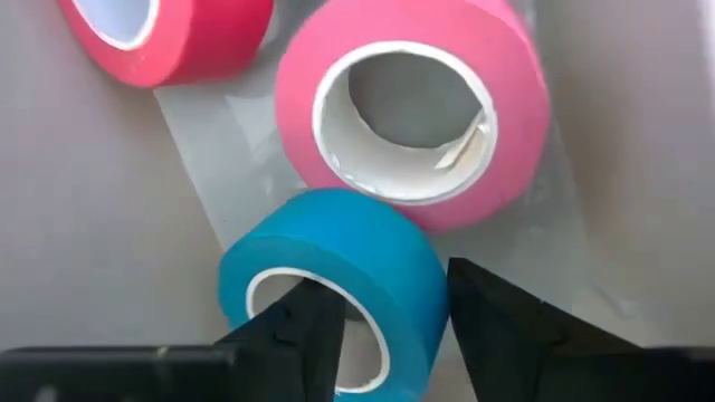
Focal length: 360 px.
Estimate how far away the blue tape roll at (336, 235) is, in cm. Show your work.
Physical size: about 5.3 cm
Opposite edges: (255, 228), (435, 354)
Size in pixels = sqrt((435 - 255)^2 + (354 - 228)^2) = 220 px
Distance from the camera = focal length * physical size / size in pixels = 360 * 5.3 / 220 = 8.7 cm
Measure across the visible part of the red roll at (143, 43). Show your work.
Physical size: about 4.8 cm
Opposite edges: (80, 43), (259, 43)
Size in pixels = 259 - 80 = 179 px
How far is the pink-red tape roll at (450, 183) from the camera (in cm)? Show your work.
Physical size: about 6.1 cm
Opposite edges: (277, 115), (547, 115)
Size in pixels = 547 - 277 = 270 px
Distance from the camera = focal length * physical size / size in pixels = 360 * 6.1 / 270 = 8.1 cm
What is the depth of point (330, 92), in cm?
8.4
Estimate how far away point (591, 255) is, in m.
0.119
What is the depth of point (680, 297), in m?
0.119
